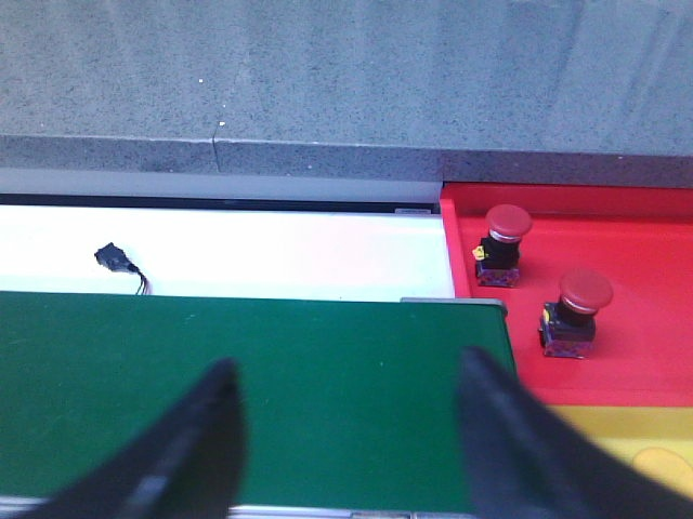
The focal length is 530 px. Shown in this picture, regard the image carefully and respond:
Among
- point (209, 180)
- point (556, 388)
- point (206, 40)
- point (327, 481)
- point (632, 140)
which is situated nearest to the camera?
point (327, 481)

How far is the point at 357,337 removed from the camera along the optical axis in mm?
372

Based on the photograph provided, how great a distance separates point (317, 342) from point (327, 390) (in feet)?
0.123

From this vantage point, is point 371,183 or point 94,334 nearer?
point 94,334

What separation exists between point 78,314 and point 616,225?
49.3 cm

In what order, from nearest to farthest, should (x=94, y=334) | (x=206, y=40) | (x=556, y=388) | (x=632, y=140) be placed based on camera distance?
(x=94, y=334) < (x=556, y=388) < (x=632, y=140) < (x=206, y=40)

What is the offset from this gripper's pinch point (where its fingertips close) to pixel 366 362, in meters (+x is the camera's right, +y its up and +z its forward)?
(0.011, -0.046, 0.241)

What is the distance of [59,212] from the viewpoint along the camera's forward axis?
55.8 centimetres

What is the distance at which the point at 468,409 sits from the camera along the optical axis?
0.393 ft

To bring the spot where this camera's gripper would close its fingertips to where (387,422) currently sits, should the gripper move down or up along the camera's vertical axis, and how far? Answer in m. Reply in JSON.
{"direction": "down", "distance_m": 0.076}

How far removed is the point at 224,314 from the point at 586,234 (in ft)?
1.199

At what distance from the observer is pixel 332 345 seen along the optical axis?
0.368 meters

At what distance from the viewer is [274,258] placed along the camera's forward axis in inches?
20.28

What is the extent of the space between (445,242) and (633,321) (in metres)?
0.173

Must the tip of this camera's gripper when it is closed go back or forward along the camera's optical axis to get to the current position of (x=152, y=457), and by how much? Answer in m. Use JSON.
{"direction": "back", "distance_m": 0.040}

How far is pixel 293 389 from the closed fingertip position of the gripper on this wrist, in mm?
238

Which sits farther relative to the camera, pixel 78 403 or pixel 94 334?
pixel 94 334

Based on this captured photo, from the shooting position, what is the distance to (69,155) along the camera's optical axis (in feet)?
1.670

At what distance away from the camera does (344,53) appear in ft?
1.990

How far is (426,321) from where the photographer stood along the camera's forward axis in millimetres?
380

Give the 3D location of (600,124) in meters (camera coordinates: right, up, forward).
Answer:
(0.238, 0.117, 0.509)

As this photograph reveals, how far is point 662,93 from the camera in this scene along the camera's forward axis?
549mm

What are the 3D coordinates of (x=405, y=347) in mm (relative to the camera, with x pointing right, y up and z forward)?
(38, -69, 366)

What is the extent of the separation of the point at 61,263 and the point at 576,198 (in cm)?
50.2

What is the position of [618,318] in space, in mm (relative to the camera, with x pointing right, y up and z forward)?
(232, -61, 462)

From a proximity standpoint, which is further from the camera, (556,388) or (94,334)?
(556,388)

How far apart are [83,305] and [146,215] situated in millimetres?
182
